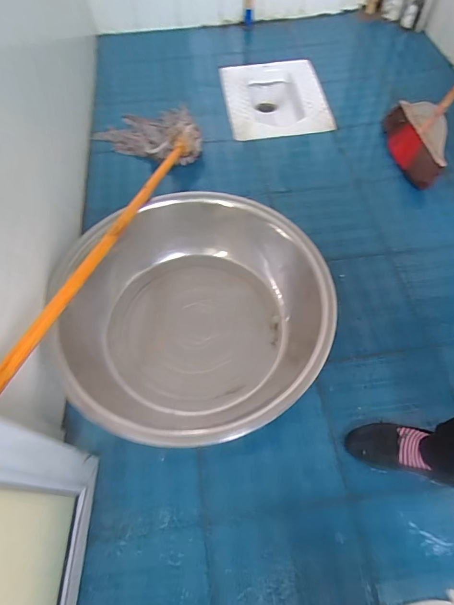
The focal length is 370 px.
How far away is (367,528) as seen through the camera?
723mm

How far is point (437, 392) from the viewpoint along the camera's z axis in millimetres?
848

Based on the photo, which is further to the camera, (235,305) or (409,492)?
(235,305)

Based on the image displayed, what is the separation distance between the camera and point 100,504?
738mm

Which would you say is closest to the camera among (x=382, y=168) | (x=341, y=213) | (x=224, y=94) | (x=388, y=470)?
(x=388, y=470)

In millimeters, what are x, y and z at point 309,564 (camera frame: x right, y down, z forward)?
(157, 499, 698)

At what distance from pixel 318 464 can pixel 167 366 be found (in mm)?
407

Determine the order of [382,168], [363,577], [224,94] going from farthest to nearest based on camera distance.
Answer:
[224,94], [382,168], [363,577]

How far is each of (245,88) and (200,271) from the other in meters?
1.104

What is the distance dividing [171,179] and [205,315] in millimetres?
615

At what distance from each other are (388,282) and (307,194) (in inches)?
16.13

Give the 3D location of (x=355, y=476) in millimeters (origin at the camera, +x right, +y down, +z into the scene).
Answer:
(268, 362, 765)

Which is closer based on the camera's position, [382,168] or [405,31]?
[382,168]

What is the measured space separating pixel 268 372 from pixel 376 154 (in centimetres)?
95.2

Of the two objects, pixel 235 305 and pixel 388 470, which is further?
pixel 235 305

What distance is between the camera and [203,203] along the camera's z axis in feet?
3.289

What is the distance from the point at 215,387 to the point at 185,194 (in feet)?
1.714

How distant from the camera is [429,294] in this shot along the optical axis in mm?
1001

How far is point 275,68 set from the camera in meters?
1.778

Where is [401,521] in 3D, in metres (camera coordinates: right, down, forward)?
(0.346, 0.435, 0.730)

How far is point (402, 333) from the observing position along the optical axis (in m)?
0.938

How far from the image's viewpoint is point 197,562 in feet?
2.296

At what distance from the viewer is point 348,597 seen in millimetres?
670
